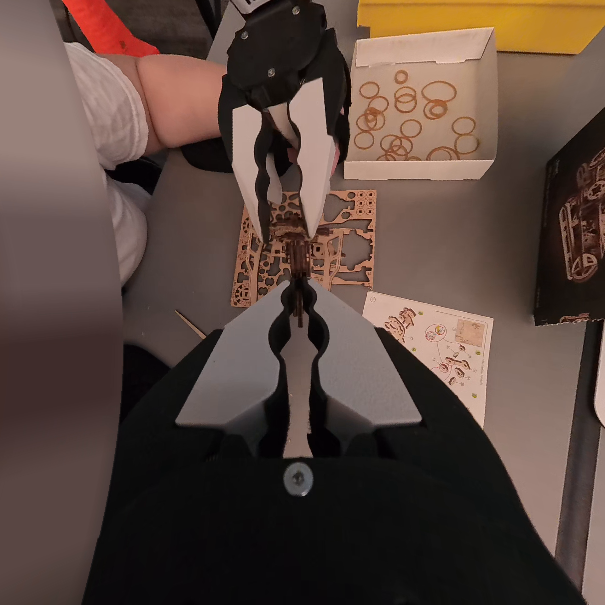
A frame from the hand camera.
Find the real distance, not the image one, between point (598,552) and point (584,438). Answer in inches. Approx. 3.8 in.
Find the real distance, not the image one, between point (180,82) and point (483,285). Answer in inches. Approx. 17.3 in.
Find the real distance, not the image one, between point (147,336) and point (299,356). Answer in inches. Approx. 8.4 in.
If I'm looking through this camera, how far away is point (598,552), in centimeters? Approx. 23.5 cm.
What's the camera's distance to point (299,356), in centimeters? Approx. 31.1 cm.
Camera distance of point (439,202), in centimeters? Approx. 31.8 cm.
